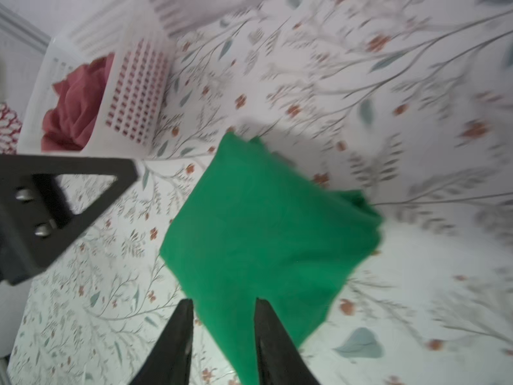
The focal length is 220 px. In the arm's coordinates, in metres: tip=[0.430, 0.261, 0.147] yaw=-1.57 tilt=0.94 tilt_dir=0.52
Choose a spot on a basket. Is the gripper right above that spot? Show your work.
Basket: at (147, 58)
Where the gripper would land: (288, 291)
Error right in the image ≈ -0.170 m
Error up in the image ≈ 0.287 m
Image right, in the arm's axes = (cos(yaw), sin(yaw)) = (cos(-1.57), sin(-1.57)) = (0.001, -1.000)
Image up, in the arm's axes = (-sin(yaw), cos(yaw)) = (1.000, 0.001)
Move = error right · image right + error up · image up = -0.170 · (0.001, -1.000) + 0.287 · (1.000, 0.001) = (0.287, 0.170) m
New position = tip + move = (0.430, 0.261) + (0.287, 0.170) = (0.717, 0.431) m
Length of the move = √(0.287² + 0.170²) = 0.334 m
Lined up (within 0.02 m)? 0.334 ≥ 0.02, so no
